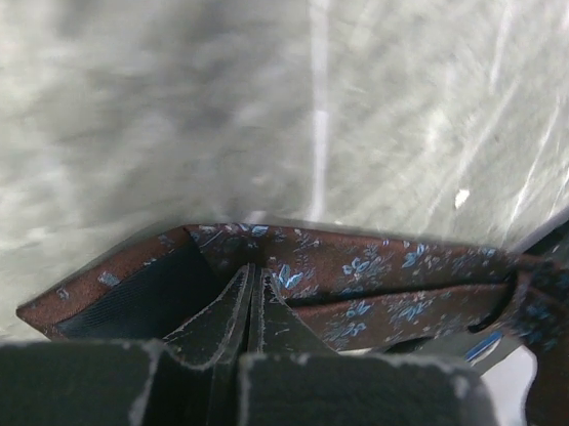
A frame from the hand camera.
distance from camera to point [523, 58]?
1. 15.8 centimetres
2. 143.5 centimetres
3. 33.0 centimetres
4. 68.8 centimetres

1

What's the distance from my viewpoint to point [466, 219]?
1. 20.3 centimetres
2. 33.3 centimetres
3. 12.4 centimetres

1

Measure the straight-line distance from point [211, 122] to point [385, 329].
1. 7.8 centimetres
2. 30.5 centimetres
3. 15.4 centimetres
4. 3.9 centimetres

3

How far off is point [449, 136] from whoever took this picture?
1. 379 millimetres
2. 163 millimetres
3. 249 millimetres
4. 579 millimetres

2

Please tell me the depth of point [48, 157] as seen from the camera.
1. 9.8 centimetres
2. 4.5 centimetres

1

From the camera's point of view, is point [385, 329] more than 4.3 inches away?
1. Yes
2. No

1

